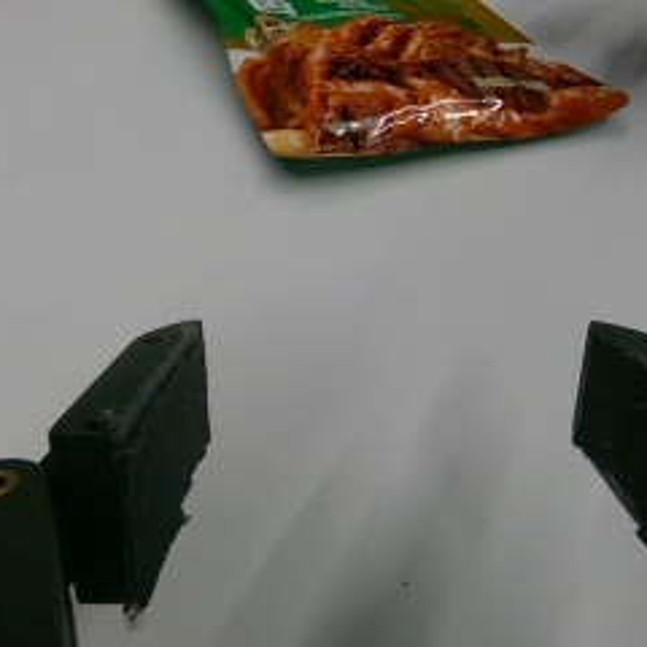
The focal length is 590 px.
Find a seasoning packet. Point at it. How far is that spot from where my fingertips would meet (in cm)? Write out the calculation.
Where the fingertips would meet: pixel (392, 362), depth ≈ 11.4 cm
Seasoning packet: pixel (373, 76), depth ≈ 24.4 cm
Forward = object depth - fingertip depth = 24.4 - 11.4 = 13.0 cm
Right of the fingertips ≈ 0.3 cm
Down from the fingertips ≈ -11.1 cm
Total distance = √(forward² + right² + down²) = √(13.0² + 0.3² + (-11.1)²) = 17.1 cm
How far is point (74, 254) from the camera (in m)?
0.186
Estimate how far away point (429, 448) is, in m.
0.155
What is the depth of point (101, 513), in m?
0.069
